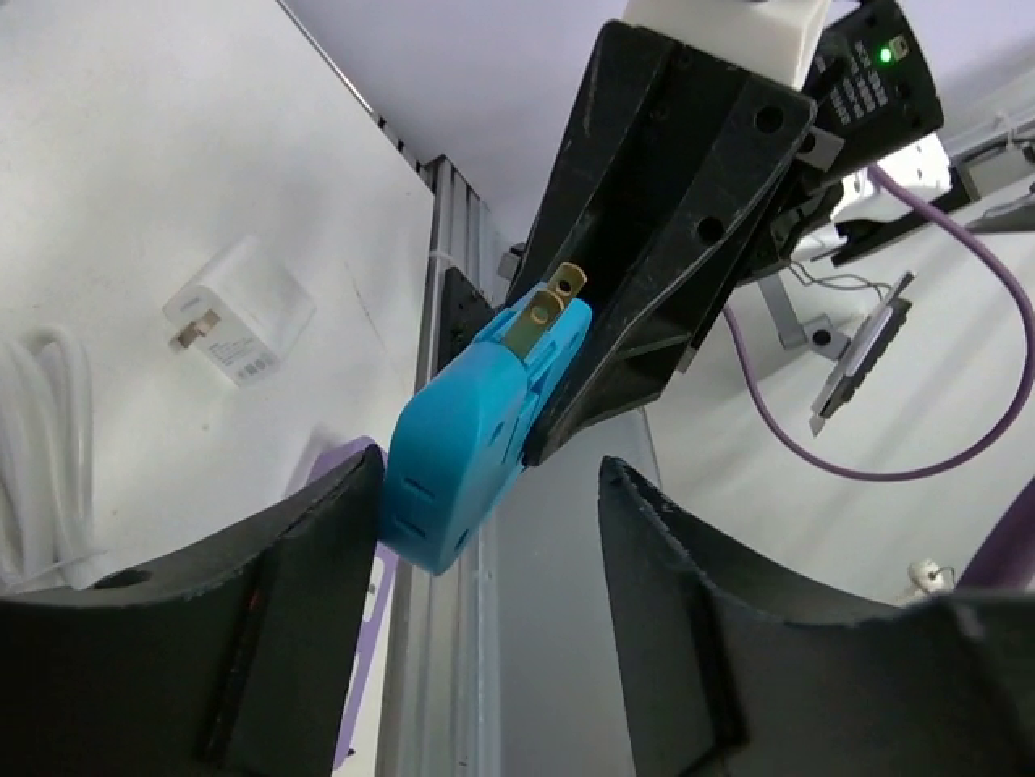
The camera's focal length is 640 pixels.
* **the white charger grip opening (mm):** 55
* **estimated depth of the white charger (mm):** 297
